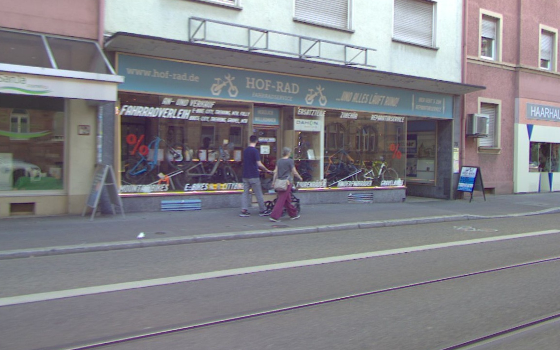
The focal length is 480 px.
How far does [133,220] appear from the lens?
30.1 ft

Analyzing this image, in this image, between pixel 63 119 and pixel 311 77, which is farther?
pixel 311 77

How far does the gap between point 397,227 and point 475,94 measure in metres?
10.6

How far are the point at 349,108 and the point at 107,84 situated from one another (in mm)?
8035

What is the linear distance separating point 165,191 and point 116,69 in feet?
9.69

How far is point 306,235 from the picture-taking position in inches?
355

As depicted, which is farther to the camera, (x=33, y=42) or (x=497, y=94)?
(x=497, y=94)

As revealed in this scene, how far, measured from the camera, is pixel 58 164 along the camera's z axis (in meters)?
10.7

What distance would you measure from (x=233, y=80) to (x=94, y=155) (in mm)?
4047

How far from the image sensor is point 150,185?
10.9 meters

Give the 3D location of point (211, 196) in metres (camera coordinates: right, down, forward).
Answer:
(-1.75, 0.52, 11.89)

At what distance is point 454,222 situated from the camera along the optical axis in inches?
450

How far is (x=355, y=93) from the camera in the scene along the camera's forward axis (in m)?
14.7

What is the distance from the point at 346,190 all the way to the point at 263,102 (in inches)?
148

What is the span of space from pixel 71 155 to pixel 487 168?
1571 centimetres

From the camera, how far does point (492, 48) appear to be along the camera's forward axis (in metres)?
19.5

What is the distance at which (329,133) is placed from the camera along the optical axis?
22418 mm

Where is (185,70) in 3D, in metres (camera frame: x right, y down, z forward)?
(-2.31, -2.44, 11.28)

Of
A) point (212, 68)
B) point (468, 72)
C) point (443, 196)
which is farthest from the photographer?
point (468, 72)

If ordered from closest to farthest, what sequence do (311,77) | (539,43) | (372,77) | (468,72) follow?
(311,77)
(372,77)
(468,72)
(539,43)

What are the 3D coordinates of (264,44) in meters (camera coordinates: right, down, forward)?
(-0.41, -3.09, 11.61)

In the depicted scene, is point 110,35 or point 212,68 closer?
point 110,35

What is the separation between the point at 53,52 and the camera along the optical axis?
9.09 m
